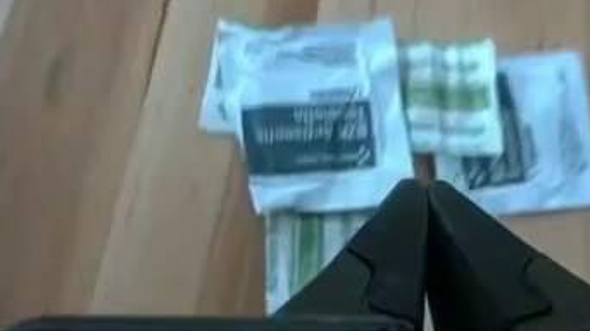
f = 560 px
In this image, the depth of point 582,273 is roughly 152mm.
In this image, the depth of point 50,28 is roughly 171mm.
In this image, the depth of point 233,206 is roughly 158mm.
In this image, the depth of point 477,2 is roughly 174mm.
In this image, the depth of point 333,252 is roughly 152mm.
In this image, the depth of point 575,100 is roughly 163mm.
